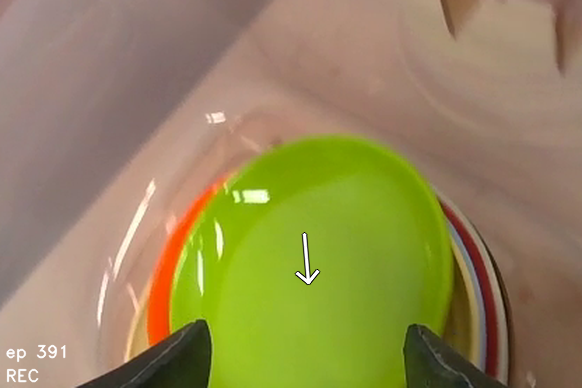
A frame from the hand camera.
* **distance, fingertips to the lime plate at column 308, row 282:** 5 inches
